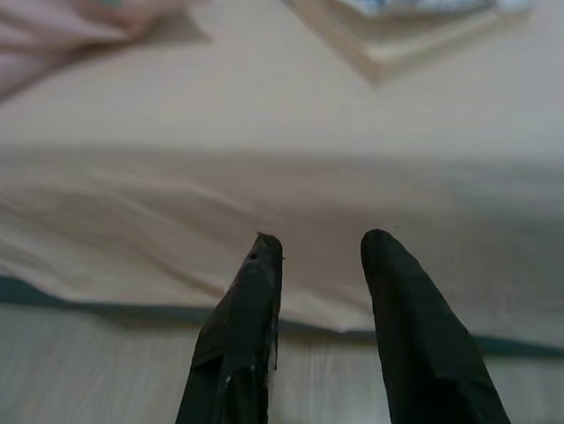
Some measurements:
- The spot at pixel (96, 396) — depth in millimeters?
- approximately 539 millimeters
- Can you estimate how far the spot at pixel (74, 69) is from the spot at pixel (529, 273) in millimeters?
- approximately 330 millimeters
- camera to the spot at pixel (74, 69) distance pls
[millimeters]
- approximately 245 millimeters
